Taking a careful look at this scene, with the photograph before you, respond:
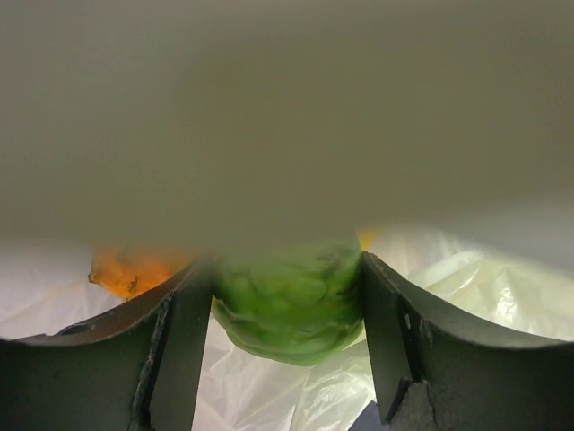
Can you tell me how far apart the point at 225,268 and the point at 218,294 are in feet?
0.035

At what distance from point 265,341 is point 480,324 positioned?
7.0 centimetres

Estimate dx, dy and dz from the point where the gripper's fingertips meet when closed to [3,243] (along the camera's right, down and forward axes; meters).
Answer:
(-0.182, -0.001, 0.072)

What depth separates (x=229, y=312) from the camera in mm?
123

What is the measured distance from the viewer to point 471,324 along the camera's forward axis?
0.243 feet

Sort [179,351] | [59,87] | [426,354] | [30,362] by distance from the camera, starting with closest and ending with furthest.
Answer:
[30,362]
[426,354]
[179,351]
[59,87]

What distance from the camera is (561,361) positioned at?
0.139ft

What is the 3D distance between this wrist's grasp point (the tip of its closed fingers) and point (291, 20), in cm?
16.7

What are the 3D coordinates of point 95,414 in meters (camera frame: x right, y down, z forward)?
(-0.035, 0.035, 0.061)

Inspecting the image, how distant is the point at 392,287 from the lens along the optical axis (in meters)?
0.102

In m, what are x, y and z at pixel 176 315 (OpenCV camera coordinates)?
(-0.031, 0.026, 0.094)

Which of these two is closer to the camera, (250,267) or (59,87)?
(250,267)

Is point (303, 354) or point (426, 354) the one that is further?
point (303, 354)

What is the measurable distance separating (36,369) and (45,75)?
0.233 metres

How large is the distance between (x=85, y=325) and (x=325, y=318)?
72mm

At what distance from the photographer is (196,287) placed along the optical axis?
11.5cm

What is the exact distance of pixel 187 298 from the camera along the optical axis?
0.343 feet

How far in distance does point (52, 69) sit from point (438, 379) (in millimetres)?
262

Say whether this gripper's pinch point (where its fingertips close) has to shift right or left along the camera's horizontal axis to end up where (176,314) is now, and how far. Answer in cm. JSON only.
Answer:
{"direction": "left", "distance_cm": 2.9}

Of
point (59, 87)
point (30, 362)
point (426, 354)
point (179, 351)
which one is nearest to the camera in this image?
point (30, 362)

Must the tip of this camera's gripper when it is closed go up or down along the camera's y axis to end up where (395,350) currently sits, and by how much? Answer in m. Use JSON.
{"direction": "down", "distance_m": 0.018}

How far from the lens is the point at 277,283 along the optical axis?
0.116 meters

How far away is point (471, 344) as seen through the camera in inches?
2.25

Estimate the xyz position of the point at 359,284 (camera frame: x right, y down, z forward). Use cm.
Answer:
(2.5, 2.5, 12.9)

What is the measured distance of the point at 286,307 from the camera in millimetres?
115

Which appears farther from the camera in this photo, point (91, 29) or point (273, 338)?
point (91, 29)
